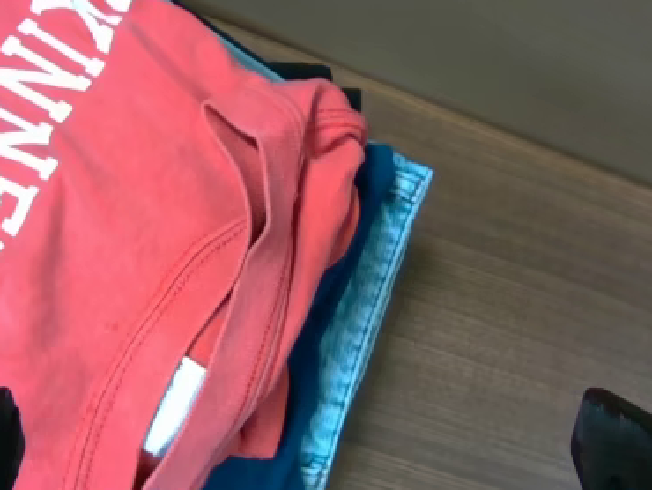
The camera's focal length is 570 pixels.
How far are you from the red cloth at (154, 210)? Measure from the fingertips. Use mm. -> Approx. 137 millimetres
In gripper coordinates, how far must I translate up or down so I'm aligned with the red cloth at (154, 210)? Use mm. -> 21 millimetres down
